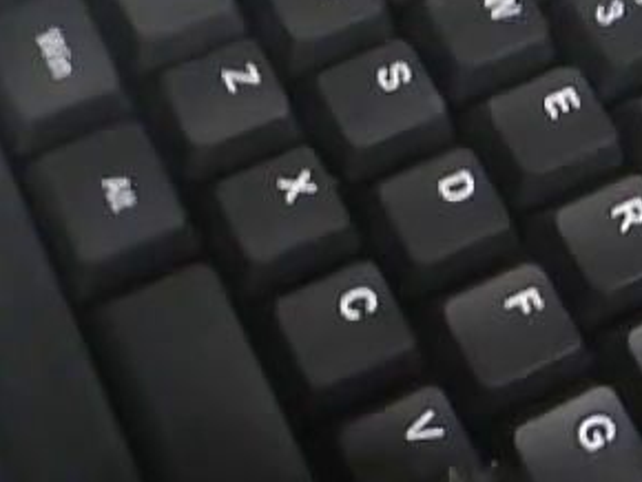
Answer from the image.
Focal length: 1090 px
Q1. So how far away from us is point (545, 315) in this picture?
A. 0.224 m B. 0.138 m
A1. B

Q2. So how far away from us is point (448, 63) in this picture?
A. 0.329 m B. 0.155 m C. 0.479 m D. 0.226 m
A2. B

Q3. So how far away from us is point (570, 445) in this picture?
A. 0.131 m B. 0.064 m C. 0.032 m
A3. A

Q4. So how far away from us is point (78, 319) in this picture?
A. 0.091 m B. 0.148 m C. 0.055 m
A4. B

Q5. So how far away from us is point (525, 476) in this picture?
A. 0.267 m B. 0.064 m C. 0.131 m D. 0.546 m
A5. C

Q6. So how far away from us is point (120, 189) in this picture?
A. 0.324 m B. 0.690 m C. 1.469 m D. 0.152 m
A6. D

